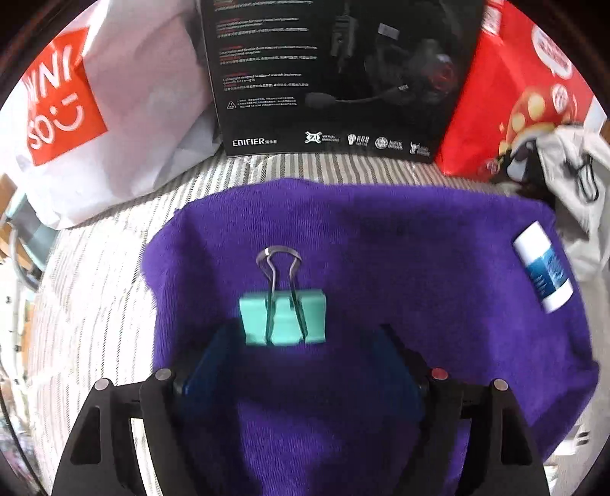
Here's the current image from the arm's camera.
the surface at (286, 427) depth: 98 mm
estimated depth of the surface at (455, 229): 148 mm
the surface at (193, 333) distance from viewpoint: 100 mm
